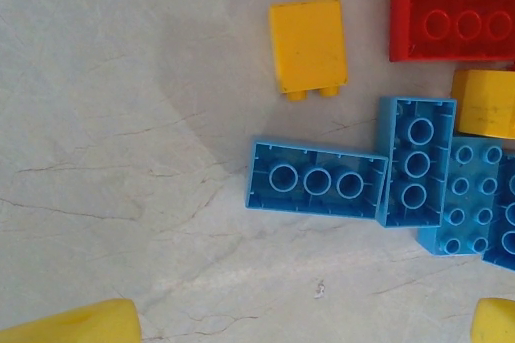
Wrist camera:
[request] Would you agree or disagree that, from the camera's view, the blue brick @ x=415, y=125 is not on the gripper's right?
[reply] disagree
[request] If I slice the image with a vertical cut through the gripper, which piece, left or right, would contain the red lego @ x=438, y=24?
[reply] right
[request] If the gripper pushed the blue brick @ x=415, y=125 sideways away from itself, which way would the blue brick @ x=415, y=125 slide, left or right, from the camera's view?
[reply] right
